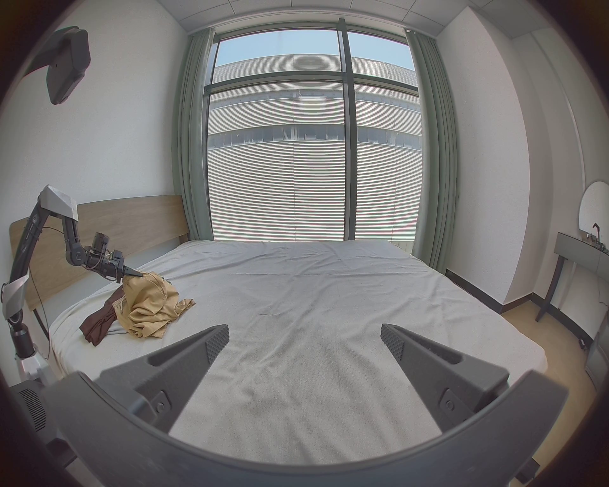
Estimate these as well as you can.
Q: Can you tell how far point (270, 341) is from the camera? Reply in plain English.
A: From where the picture was taken, point (270, 341) is about 42.0 centimeters away.
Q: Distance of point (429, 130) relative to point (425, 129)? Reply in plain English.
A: A string stretched from point (425, 129) to point (429, 130) would measure 4.6 centimeters.
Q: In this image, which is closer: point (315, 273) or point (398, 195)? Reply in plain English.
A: Out of point (315, 273) and point (398, 195), closest to the camera is point (315, 273).
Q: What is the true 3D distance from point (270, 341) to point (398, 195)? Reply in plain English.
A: The straight-line distance between point (270, 341) and point (398, 195) is 157.9 centimeters.
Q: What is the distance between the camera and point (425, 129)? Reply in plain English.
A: Looking through the camera, point (425, 129) is about 111.1 centimeters away.
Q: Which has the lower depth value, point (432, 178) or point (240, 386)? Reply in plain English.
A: Of point (432, 178) and point (240, 386), the lower depth value goes to point (240, 386).
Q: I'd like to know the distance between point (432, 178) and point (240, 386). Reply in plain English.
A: The segment joining point (432, 178) and point (240, 386) has a length of 184.7 centimeters.
